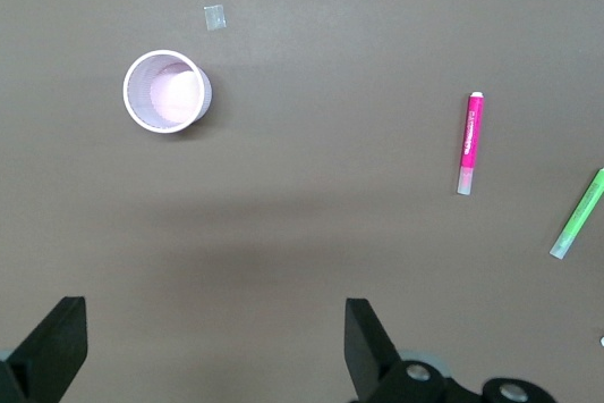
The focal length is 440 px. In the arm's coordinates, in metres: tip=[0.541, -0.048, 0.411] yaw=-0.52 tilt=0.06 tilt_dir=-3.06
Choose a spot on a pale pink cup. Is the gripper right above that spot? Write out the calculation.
Pale pink cup: pixel (167, 90)
Where the gripper would land: (253, 151)
Gap right in the picture ~ -0.108 m
Gap up in the picture ~ 0.081 m
Picture right, in the arm's axes = (cos(yaw), sin(yaw)) = (cos(-0.52), sin(-0.52)) = (0.868, -0.497)
Picture up, in the arm's axes = (-sin(yaw), cos(yaw)) = (0.497, 0.868)
Move = gap right * picture right + gap up * picture up = -0.108 * (0.868, -0.497) + 0.081 * (0.497, 0.868) = (-0.053, 0.124) m
New position = tip + move = (0.541, -0.048) + (-0.053, 0.124) = (0.488, 0.076) m
Length of the move = sqrt((-0.053)**2 + 0.124**2) = 0.135 m
Lined up (within 0.02 m)? 0.135 >= 0.02, so no
